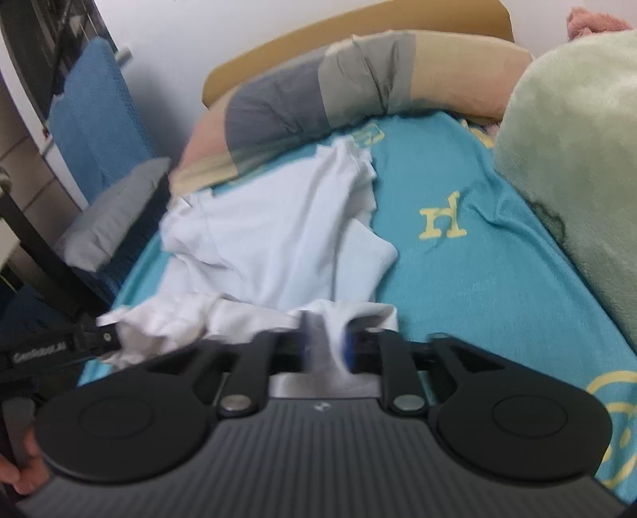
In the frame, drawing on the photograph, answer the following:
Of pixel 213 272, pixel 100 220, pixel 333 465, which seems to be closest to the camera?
pixel 333 465

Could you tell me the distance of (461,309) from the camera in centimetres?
16.9

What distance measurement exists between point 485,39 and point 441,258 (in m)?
0.406

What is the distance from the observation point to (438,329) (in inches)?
6.51

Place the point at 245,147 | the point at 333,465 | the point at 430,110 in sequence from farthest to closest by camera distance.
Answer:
1. the point at 245,147
2. the point at 430,110
3. the point at 333,465

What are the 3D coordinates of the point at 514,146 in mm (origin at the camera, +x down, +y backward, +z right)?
(-72, -170, 135)

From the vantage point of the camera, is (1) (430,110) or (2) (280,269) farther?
(1) (430,110)

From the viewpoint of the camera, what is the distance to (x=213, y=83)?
2.187ft

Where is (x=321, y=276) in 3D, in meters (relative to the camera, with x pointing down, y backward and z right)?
(0.019, -0.201, -0.001)

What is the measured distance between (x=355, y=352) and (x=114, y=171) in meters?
1.076

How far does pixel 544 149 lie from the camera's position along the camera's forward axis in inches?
5.63

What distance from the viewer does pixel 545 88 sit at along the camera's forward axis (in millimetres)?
125

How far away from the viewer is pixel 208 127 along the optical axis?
1.464 ft

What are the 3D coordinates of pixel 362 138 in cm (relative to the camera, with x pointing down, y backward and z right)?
(-14.8, -37.8, 5.2)

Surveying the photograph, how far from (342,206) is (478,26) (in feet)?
2.120

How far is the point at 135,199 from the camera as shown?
2.126 ft

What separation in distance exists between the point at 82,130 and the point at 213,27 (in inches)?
23.98

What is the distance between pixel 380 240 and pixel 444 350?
138 mm

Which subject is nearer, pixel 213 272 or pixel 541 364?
pixel 541 364

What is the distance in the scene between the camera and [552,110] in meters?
0.125

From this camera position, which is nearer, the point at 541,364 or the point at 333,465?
the point at 333,465

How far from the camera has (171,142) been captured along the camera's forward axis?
0.951 m

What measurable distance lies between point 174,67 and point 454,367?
3.487 feet
